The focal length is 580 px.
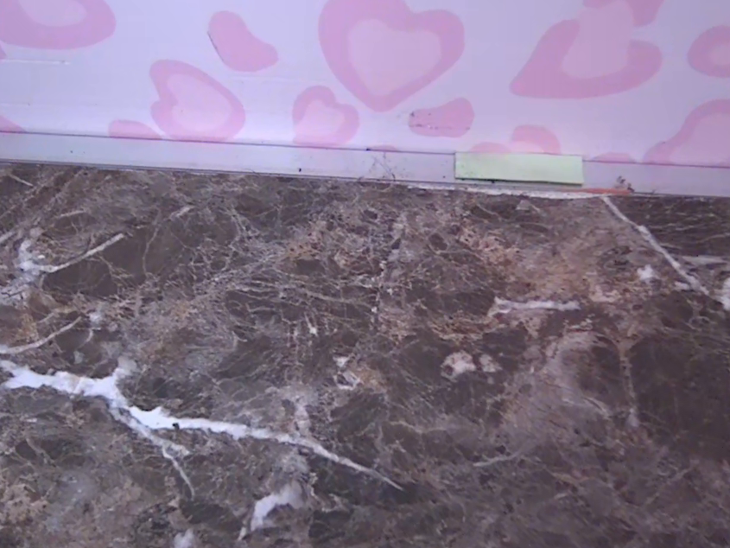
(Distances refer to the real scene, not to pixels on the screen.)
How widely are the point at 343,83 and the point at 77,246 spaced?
0.169 meters

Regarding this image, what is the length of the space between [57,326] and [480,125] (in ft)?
0.832

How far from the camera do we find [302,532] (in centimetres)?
25.2

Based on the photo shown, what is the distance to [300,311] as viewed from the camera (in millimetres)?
298

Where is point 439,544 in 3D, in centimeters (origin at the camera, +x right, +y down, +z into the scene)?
(3.2, 10.8, 24.8)

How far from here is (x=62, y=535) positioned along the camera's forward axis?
9.96 inches

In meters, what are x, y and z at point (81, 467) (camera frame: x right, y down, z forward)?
(-0.131, 0.083, 0.266)

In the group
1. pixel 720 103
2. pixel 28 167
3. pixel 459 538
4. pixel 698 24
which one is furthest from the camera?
pixel 28 167

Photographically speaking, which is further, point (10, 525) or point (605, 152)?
point (605, 152)

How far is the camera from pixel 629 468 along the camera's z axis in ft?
0.854

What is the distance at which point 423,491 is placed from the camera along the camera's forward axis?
258mm

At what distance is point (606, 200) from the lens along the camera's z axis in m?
0.323

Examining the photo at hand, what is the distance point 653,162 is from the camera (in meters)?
0.354

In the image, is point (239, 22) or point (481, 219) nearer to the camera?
point (239, 22)

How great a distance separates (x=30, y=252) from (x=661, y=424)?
0.332m

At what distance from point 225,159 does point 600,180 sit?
21.9 centimetres

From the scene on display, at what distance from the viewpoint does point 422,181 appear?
1.105ft

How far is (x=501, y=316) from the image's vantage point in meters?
0.294

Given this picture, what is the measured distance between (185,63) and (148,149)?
0.185 feet

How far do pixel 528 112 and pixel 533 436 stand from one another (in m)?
0.168

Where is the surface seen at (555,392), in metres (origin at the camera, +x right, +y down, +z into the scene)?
(0.091, 0.053, 0.276)

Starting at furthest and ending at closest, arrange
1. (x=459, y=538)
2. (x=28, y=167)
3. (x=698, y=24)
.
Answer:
(x=28, y=167) → (x=698, y=24) → (x=459, y=538)
